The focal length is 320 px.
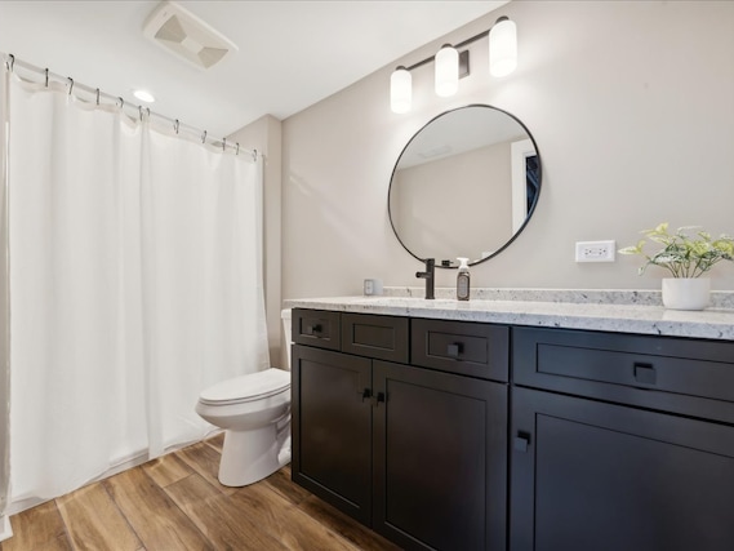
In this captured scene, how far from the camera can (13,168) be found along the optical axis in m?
1.52

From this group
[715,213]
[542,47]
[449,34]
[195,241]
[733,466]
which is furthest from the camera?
[195,241]

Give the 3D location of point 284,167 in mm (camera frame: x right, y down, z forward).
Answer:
(-644, -861, 2560)

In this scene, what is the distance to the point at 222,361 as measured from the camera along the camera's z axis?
2.23m

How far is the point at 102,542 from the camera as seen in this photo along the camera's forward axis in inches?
52.0

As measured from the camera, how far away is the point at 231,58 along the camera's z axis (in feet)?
6.10

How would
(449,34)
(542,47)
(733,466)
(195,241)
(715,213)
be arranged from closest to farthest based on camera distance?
(733,466) → (715,213) → (542,47) → (449,34) → (195,241)

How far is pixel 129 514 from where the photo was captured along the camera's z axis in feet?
4.83

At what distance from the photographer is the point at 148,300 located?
1.91 m

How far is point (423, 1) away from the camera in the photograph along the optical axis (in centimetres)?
146

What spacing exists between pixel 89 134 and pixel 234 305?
3.96 ft

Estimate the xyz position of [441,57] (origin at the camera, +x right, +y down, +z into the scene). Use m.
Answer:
(0.37, -1.06, 1.52)

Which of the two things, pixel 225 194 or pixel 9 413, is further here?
pixel 225 194

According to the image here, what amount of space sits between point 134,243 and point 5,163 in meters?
0.57

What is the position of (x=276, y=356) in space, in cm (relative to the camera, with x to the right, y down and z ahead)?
(-71, 64, 257)

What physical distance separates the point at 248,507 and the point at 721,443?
66.7 inches

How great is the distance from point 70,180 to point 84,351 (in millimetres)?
855

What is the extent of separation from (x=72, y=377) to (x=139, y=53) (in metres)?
1.74

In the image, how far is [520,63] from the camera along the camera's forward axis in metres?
1.42

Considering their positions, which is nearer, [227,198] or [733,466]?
[733,466]

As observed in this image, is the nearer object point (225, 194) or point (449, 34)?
point (449, 34)

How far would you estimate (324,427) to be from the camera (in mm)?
1385

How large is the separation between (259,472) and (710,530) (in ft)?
5.64
